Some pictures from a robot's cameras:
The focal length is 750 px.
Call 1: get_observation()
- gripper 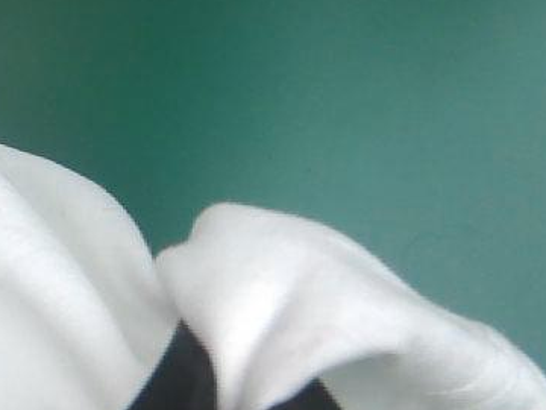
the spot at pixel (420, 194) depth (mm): 284
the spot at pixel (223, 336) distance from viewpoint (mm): 108
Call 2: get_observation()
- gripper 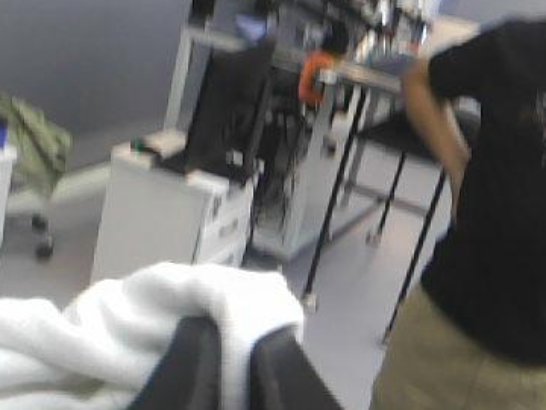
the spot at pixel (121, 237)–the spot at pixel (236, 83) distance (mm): 695
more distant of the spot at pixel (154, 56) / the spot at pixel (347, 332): spot at pixel (154, 56)
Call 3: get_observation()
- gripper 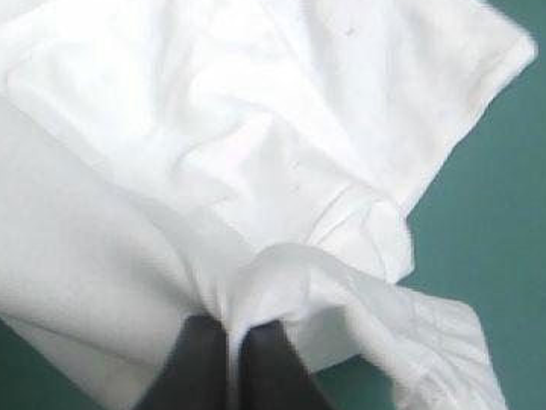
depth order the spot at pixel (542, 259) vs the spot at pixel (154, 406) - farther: spot at pixel (542, 259)
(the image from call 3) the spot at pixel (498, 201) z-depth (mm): 343
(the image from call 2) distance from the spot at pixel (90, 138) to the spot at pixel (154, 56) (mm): 587
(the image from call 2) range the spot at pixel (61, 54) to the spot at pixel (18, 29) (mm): 309
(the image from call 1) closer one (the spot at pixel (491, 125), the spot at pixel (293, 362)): spot at pixel (293, 362)
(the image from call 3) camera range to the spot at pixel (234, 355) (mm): 105
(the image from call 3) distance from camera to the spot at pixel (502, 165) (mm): 346
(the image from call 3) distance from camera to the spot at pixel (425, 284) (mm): 338
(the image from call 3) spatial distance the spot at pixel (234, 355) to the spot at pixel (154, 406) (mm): 18
